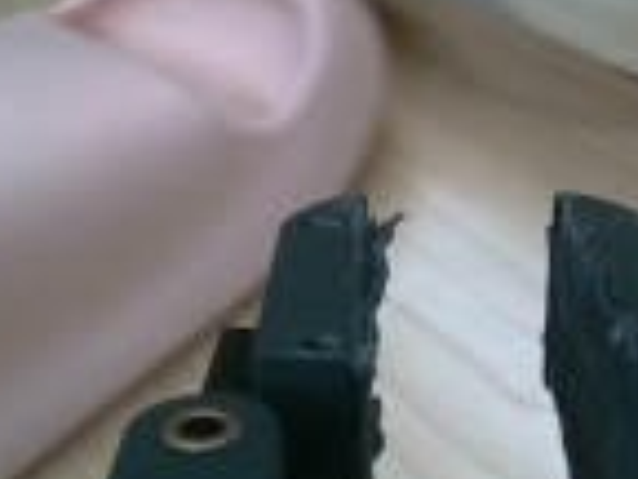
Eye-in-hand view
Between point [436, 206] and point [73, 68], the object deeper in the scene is point [436, 206].
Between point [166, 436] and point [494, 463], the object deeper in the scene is point [494, 463].
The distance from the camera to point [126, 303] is 22 cm.
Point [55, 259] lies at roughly 20 cm from the camera.
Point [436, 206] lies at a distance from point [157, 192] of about 7 cm.
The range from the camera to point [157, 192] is 21 cm.
